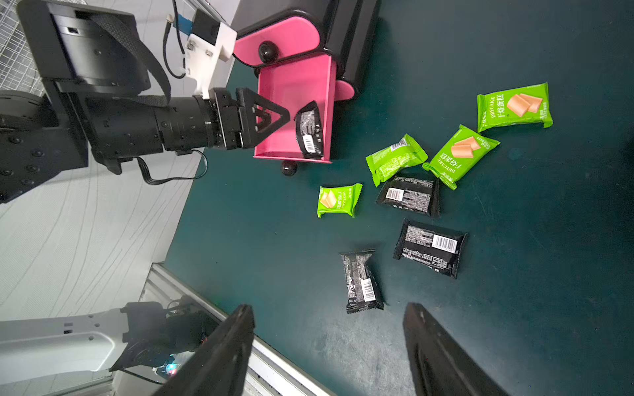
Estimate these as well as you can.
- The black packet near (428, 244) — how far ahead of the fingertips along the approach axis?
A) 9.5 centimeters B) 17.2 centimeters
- B
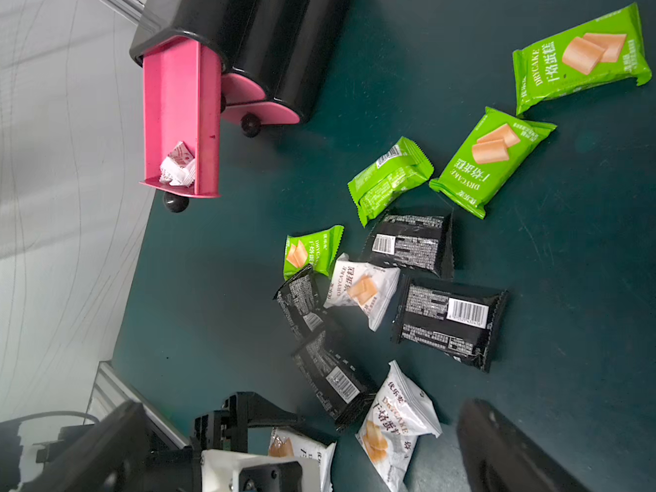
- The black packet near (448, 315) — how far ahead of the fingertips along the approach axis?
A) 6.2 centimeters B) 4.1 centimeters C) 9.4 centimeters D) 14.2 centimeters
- D
